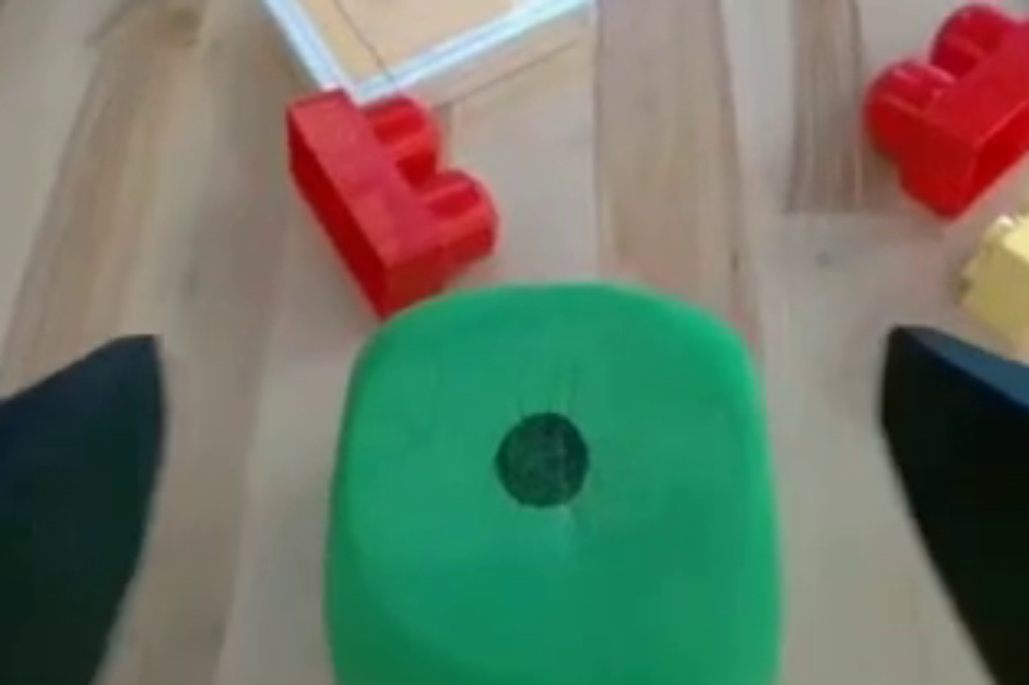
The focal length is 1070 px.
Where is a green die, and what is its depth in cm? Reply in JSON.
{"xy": [552, 516], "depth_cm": 18.6}
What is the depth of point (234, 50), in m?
0.36
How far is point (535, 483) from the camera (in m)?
0.19
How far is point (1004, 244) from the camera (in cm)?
26.2
